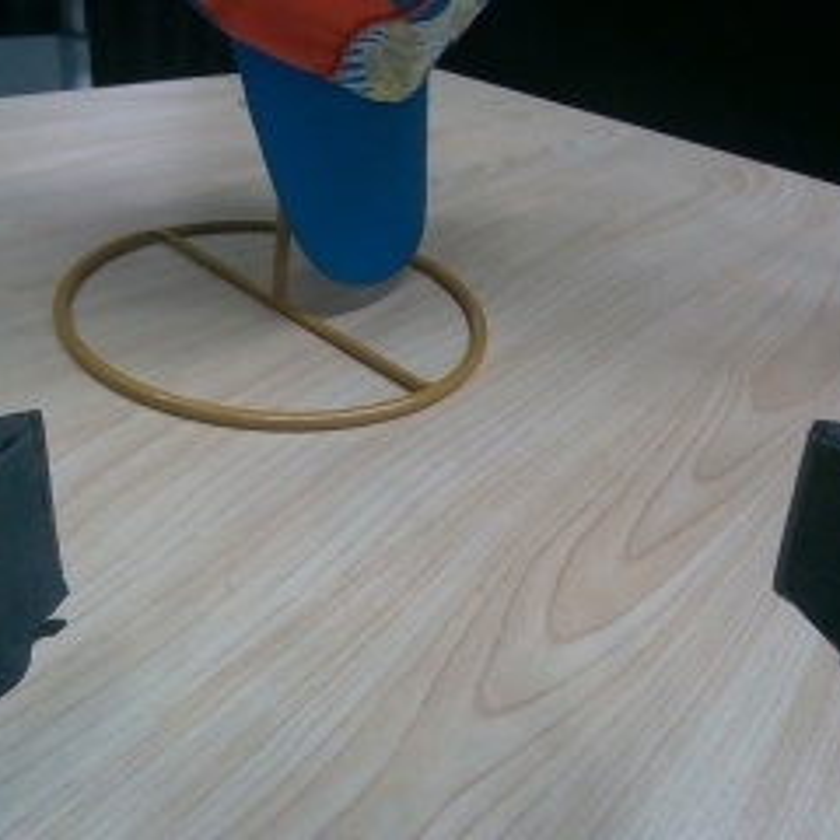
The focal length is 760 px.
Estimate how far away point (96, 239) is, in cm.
32.5
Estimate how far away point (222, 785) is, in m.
0.137
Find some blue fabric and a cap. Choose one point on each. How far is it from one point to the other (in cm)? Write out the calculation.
Blue fabric: at (344, 145), depth ≈ 24.8 cm
Cap: at (337, 57), depth ≈ 21.6 cm
Difference across the image ≈ 1.4 cm
Depth difference = 24.8 - 21.6 = 3.2 cm
Distance = √(difference across the image² + depth difference²) = √(1.4² + 3.2²) = 3.5 cm
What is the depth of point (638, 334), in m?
0.306
